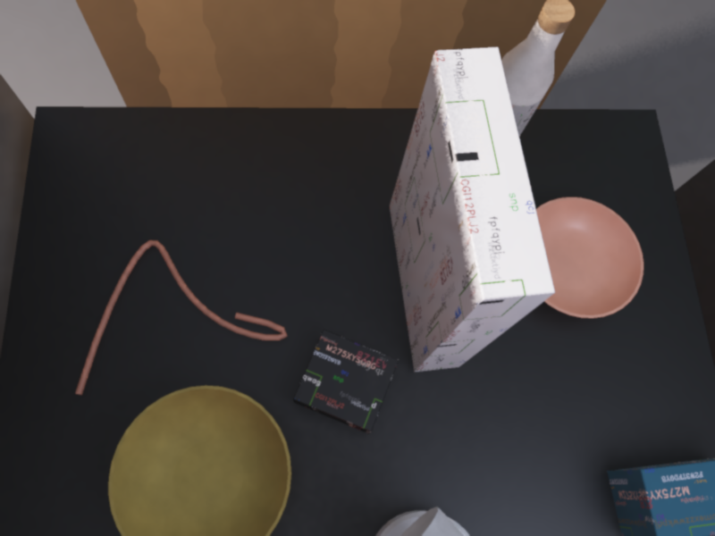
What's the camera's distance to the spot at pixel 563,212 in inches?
About 30.1 in
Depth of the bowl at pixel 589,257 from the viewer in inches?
About 30.0 in
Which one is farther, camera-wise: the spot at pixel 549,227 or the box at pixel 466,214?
The spot at pixel 549,227
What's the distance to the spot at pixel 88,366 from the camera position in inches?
About 26.5 in
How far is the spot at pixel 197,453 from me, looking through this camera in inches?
About 25.8 in
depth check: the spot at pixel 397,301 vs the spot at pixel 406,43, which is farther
The spot at pixel 406,43
